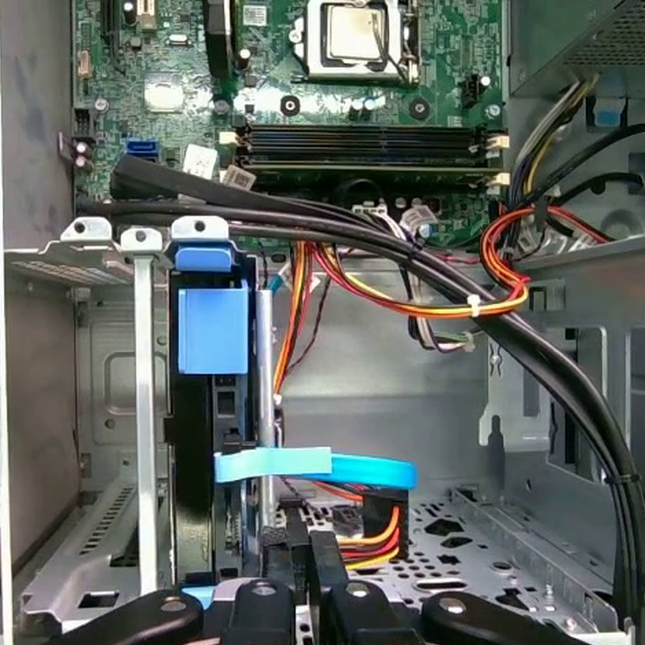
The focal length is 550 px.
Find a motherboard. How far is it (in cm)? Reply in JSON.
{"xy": [340, 102], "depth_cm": 31.0}
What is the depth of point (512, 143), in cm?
32.6
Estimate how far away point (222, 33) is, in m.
0.24
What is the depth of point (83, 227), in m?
0.17
